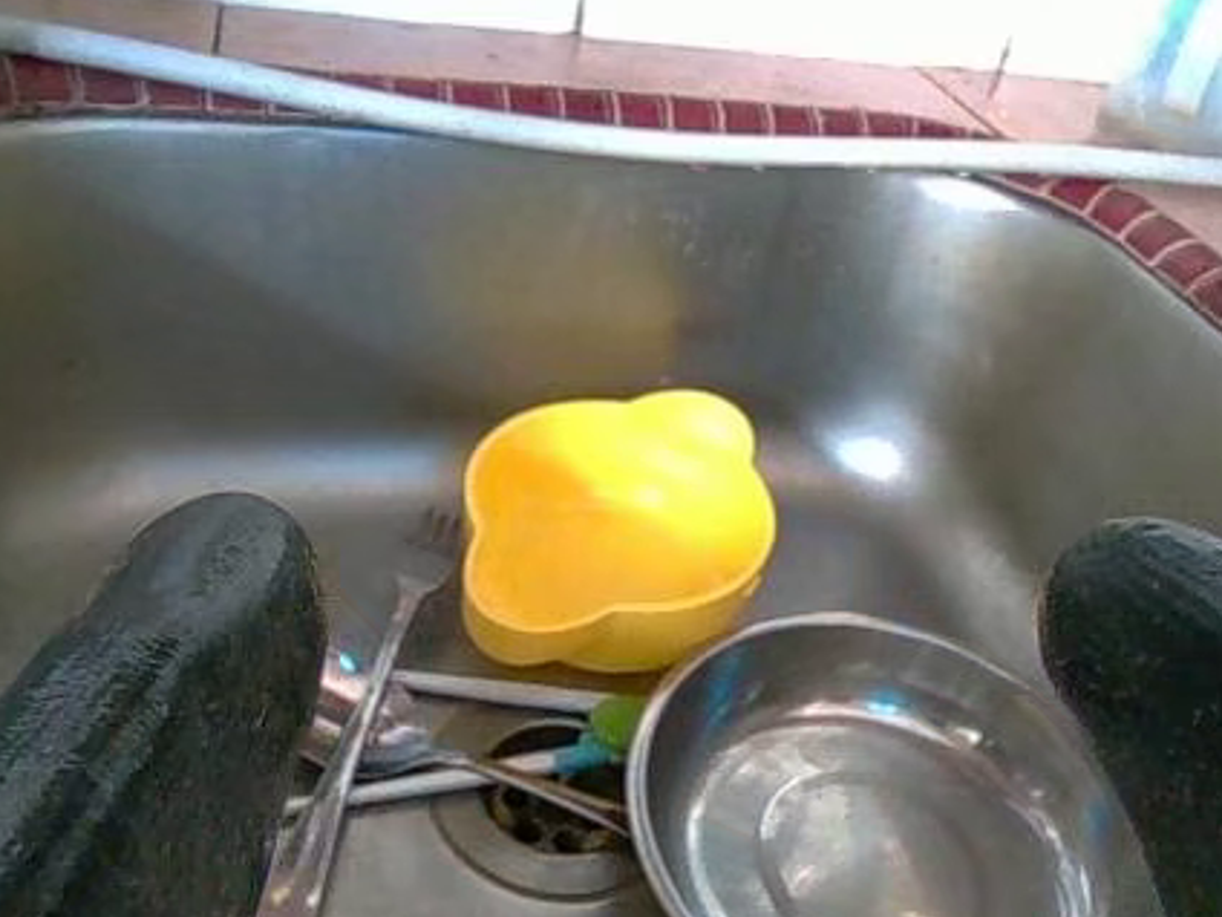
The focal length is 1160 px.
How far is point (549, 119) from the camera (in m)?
0.382
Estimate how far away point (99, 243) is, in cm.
36.0
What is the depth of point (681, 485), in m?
0.417
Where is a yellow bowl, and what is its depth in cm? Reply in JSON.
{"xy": [621, 511], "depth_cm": 42.0}
